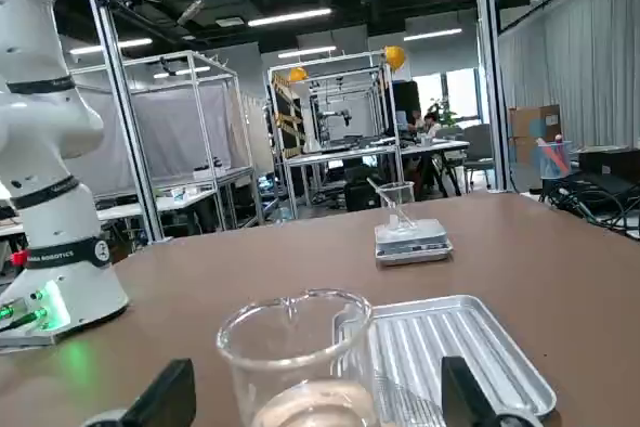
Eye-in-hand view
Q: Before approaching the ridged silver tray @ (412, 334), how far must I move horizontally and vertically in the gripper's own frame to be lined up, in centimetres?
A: You'd move 9.0 centimetres to the right and 13.7 centimetres down.
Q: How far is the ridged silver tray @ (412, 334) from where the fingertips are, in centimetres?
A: Distance is 38.3 centimetres.
